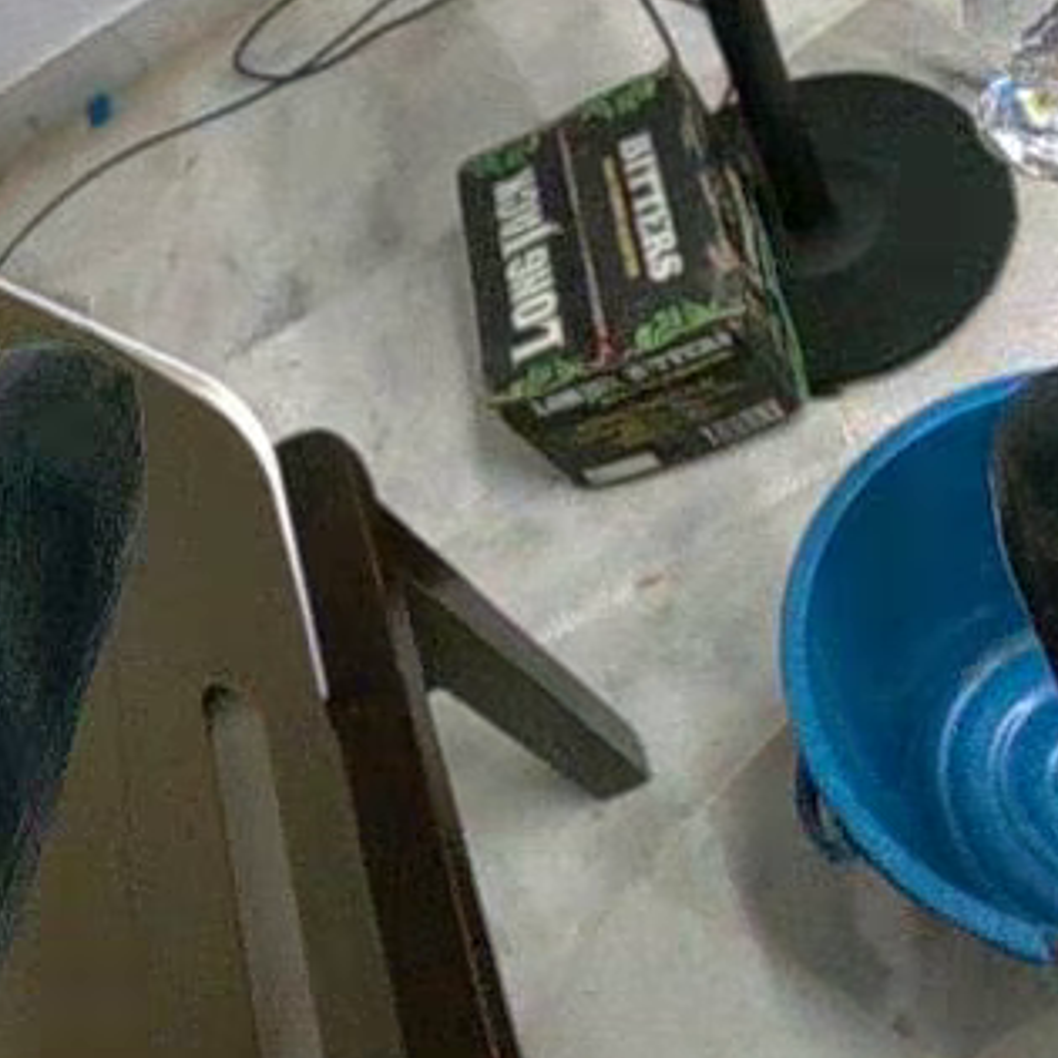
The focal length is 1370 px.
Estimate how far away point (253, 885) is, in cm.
33.5
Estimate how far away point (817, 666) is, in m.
0.64
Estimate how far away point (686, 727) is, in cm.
88.4
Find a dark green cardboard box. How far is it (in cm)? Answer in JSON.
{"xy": [639, 350], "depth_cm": 86.3}
